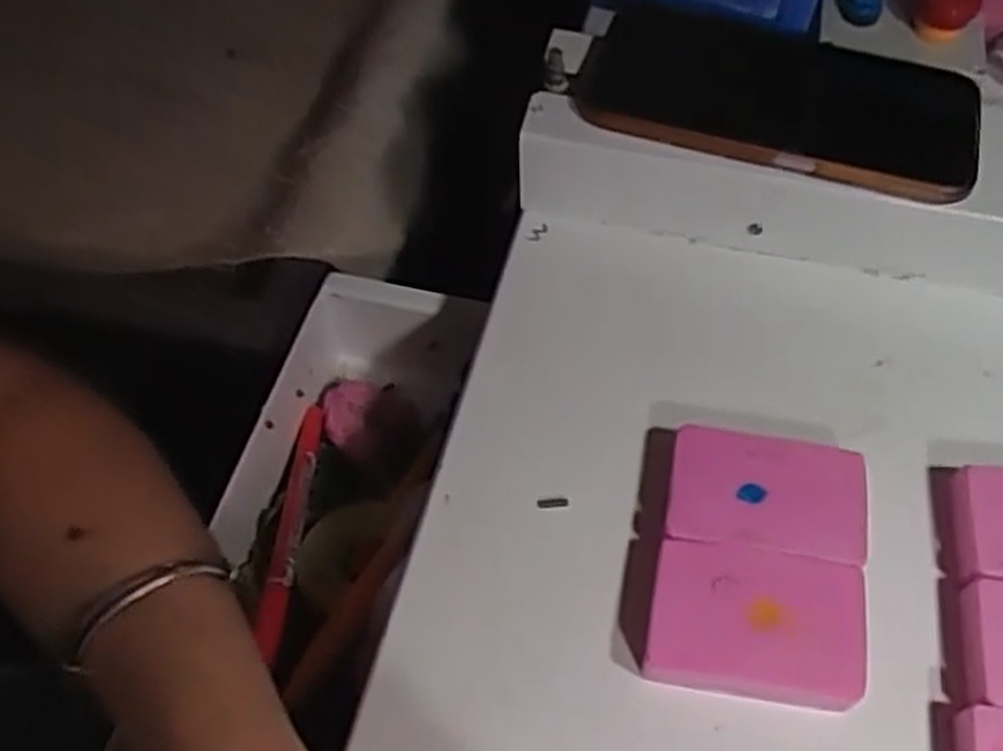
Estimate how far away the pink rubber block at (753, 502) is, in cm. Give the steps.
Edge pixels: (668, 478), (867, 508)
Actual size: about 7.3 cm
Size in the image = sqrt((867 - 668)^2 + (508 - 478)^2) = 201 px
Focal length: about 910 px
Depth = focal length * actual size / size in the image = 910 * 7.3 / 201 = 33.0 cm
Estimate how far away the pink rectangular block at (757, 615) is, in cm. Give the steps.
Edge pixels: (623, 601), (867, 642)
Actual size: about 8.3 cm
Size in the image = sqrt((867 - 623)^2 + (642 - 601)^2) = 247 px
Depth = focal length * actual size / size in the image = 910 * 8.3 / 247 = 30.6 cm
